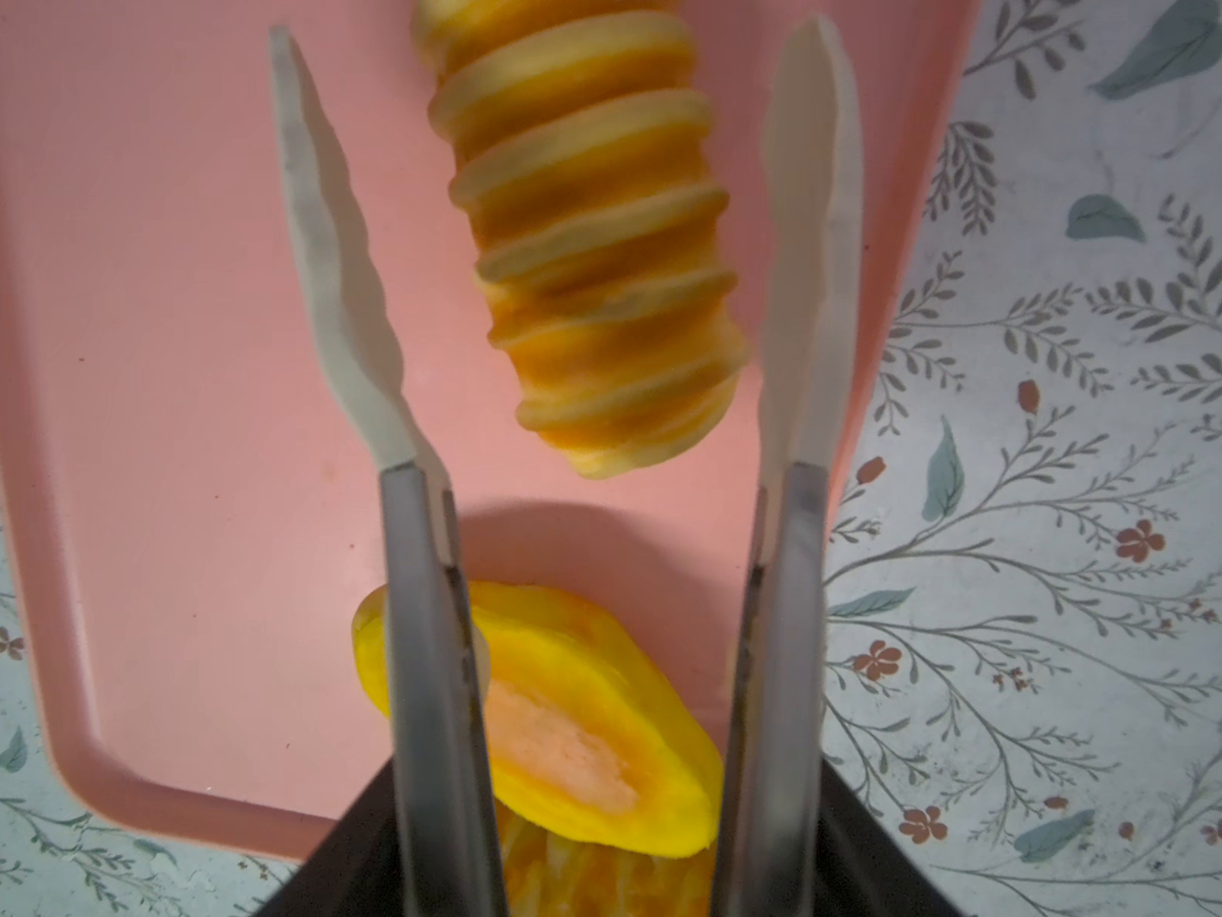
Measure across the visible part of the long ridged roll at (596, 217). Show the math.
True size ≈ 5.5 cm
Endpoints: (479, 247), (721, 186)
Size in the image = sqrt((721 - 479)^2 + (247 - 186)^2) = 250 px
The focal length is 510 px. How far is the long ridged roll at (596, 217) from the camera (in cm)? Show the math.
Depth = focal length * true size / size in the image = 510 * 5.5 / 250 = 11.2 cm
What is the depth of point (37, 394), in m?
0.170
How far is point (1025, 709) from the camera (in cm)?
18.8
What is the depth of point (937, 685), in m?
0.187
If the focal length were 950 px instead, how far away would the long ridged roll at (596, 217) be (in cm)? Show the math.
Depth = focal length * true size / size in the image = 950 * 5.5 / 250 = 20.9 cm
